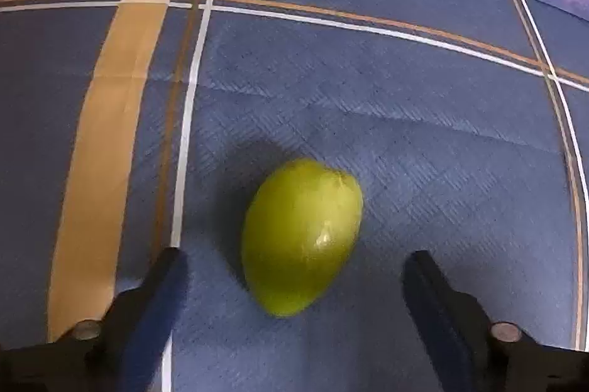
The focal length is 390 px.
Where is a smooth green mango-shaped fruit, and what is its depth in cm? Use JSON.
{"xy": [301, 236], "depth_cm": 10.7}
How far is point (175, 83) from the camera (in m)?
0.15
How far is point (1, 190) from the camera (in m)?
0.12
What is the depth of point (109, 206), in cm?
12.8
